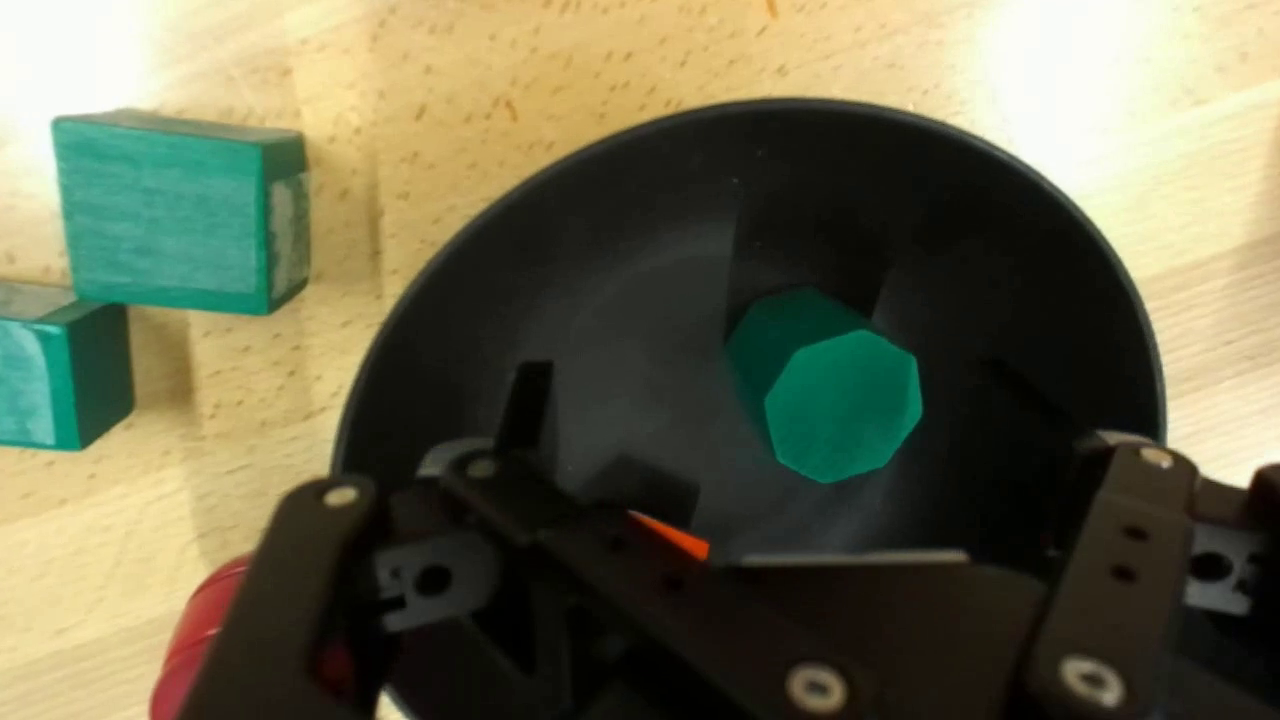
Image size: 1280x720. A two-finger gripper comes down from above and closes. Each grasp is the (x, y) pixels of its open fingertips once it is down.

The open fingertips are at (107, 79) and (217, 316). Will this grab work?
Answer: Yes

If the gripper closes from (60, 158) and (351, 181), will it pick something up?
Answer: Yes

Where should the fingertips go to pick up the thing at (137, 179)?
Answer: [[207, 72], [226, 324]]

